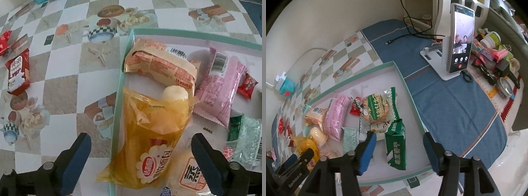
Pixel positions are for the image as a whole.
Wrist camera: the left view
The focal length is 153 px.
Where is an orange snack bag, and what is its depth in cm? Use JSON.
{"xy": [153, 134], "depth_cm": 10.9}
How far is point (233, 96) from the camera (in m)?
0.16
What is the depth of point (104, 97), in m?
0.20
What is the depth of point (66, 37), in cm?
24.6
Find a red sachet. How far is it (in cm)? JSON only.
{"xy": [18, 70], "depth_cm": 20.4}
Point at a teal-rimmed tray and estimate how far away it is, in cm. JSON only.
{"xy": [202, 34], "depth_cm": 19.7}
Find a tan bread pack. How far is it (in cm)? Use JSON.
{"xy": [160, 65], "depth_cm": 16.7}
